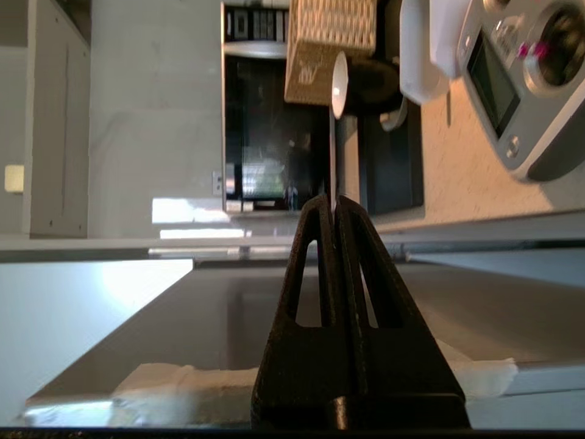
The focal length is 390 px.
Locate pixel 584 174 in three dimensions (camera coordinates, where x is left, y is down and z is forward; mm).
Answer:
(-221, -34, 290)

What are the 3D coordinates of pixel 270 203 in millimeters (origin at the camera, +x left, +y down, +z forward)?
(55, -42, 1006)

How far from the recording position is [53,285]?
67.6 cm

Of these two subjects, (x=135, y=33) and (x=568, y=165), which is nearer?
(x=568, y=165)

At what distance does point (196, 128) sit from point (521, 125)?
132.1 cm

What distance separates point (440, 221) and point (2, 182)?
4.610 feet

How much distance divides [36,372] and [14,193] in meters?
0.874

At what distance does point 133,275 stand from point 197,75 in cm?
103.3

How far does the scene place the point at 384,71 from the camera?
1.893 ft

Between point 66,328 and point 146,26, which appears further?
point 146,26

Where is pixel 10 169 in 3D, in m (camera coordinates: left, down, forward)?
(0.920, -0.164, 1.286)

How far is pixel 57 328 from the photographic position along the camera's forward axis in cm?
67.2

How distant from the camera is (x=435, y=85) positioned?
1.586 feet

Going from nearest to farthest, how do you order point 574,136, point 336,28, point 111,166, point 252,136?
point 574,136, point 336,28, point 252,136, point 111,166

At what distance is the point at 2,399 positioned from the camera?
65.7 centimetres

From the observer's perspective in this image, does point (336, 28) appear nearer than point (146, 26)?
Yes

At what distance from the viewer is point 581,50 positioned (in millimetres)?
232

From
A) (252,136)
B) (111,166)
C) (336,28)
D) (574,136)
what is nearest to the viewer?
(574,136)

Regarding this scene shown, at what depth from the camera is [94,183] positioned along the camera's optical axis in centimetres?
137.4

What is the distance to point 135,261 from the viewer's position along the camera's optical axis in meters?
0.693

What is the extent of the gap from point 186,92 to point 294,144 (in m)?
0.688

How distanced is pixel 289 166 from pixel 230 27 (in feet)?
1.246

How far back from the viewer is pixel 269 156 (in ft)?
3.261
